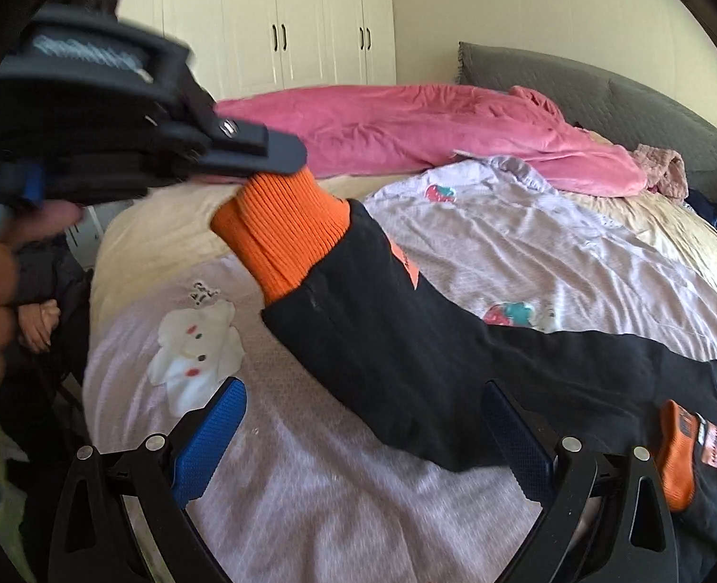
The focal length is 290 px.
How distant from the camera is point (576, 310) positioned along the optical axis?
227 mm

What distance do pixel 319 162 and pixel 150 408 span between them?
0.591 meters

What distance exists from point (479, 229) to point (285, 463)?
1.118ft

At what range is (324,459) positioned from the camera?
0.152 metres

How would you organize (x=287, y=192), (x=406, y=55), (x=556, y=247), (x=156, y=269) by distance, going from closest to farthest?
(x=287, y=192), (x=556, y=247), (x=156, y=269), (x=406, y=55)

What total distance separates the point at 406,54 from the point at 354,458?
287.5cm

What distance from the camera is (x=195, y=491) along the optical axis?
2.40 inches

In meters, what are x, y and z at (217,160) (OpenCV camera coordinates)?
(-0.047, -0.044, 0.083)

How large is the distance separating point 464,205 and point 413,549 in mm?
452

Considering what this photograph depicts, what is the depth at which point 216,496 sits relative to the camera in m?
0.127

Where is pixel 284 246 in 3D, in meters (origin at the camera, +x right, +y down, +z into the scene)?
(-0.030, -0.019, 0.116)

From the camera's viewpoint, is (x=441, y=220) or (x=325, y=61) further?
(x=325, y=61)

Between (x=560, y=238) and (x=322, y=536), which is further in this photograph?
(x=560, y=238)

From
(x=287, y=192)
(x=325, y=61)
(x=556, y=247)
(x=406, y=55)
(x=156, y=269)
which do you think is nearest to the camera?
(x=287, y=192)

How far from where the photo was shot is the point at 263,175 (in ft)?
0.334

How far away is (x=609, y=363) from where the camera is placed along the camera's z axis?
0.167 m

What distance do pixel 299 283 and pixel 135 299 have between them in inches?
12.46

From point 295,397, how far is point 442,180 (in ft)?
1.520

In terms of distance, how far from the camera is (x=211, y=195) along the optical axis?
0.588 metres

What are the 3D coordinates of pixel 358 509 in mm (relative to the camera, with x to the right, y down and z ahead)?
(0, 117, 125)

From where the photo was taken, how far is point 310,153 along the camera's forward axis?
0.623 metres

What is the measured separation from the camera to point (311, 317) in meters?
0.127
